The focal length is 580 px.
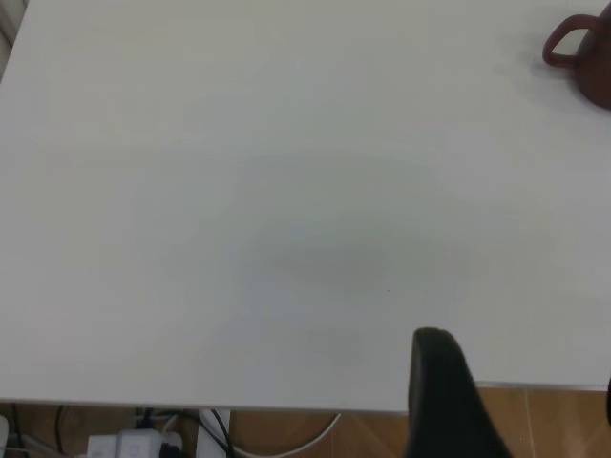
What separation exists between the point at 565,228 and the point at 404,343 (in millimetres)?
177

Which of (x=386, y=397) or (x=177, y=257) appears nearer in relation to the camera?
(x=386, y=397)

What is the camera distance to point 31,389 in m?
0.448

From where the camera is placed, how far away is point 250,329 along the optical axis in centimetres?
46.7

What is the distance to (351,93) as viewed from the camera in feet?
1.863

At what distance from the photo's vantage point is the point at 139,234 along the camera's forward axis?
50.2 centimetres

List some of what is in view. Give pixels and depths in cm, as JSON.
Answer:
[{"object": "power strip", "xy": [124, 445], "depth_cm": 126.4}]

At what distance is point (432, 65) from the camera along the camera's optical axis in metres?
0.583

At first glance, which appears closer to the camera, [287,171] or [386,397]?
[386,397]

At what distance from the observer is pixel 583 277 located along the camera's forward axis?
48.8cm

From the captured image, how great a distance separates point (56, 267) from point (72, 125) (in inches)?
5.63

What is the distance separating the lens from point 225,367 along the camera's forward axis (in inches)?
17.91

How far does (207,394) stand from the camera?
1.466ft

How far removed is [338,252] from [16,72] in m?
0.365

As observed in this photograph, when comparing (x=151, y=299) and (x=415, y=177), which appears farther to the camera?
(x=415, y=177)

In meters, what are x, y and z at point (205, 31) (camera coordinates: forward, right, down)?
(0.599, -0.108, -0.209)

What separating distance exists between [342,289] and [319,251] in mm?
39

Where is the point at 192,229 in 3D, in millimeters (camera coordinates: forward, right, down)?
(504, -103, -6)
